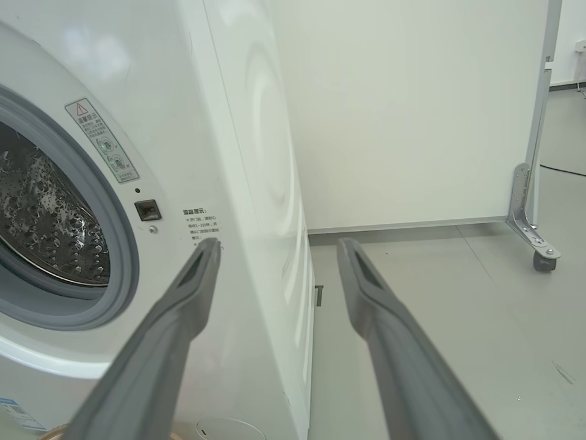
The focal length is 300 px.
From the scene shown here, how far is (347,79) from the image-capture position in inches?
29.03

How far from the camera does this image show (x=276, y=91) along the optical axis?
0.55 m

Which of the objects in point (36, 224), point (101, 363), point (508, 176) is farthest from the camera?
point (508, 176)

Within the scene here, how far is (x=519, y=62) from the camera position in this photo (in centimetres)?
69.6

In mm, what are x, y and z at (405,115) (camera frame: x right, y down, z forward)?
(265, -252, 766)

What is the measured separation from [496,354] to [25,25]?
0.81m

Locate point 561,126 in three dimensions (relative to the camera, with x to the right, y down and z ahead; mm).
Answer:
(1445, -501, 1737)

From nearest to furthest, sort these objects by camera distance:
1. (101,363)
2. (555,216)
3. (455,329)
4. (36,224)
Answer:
1. (101,363)
2. (36,224)
3. (455,329)
4. (555,216)

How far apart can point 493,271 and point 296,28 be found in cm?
76.6

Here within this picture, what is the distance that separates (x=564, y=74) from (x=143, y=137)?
3.31 m

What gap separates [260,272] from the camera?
0.31 meters

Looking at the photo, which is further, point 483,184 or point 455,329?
point 483,184

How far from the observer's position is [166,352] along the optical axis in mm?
66

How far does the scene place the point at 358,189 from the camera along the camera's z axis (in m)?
0.87

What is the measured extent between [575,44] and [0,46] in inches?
132.22

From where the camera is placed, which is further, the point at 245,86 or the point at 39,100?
the point at 245,86

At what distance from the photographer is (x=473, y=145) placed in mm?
790

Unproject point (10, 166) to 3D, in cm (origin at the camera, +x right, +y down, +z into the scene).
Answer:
(-52.1, -10.1, 50.6)

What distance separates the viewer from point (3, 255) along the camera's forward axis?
1.322ft

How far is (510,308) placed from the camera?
27.36 inches

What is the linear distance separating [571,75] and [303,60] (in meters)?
2.82

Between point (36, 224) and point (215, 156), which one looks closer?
point (215, 156)

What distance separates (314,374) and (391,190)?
0.53 meters
